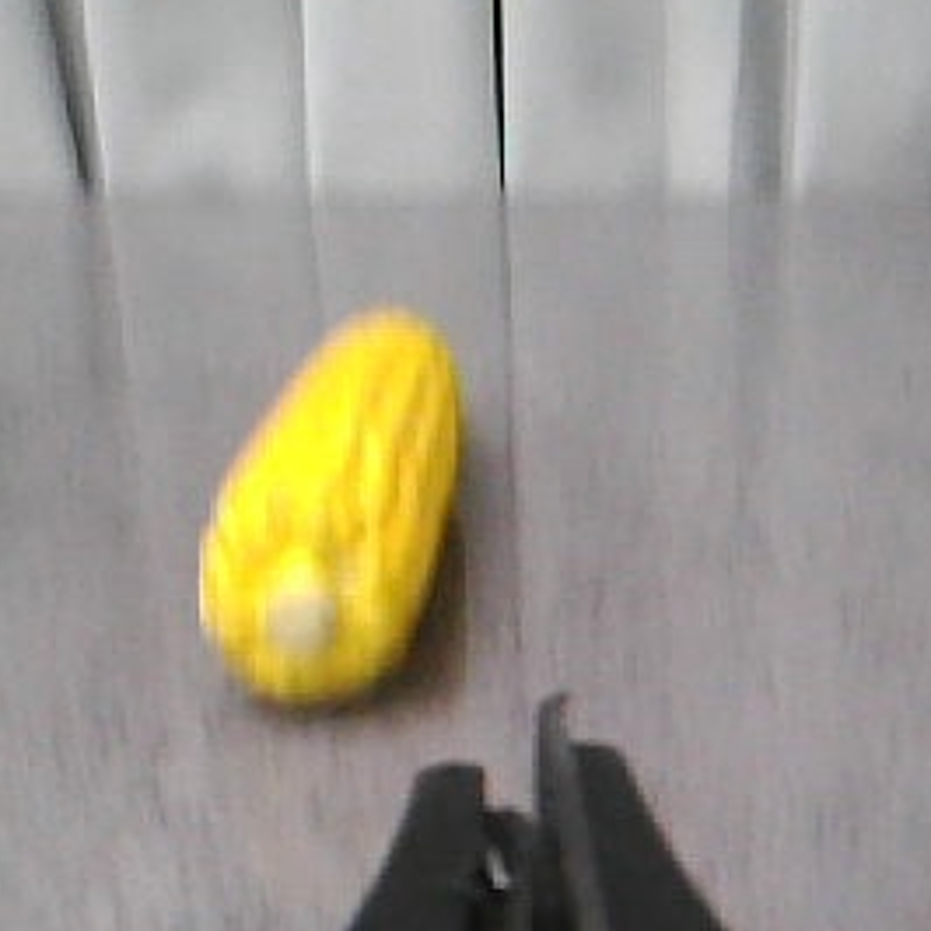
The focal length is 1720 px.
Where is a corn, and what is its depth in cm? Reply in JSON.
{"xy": [320, 544], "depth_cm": 35.3}
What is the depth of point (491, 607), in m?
0.41
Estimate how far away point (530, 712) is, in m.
0.37
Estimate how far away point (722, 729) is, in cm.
35.6
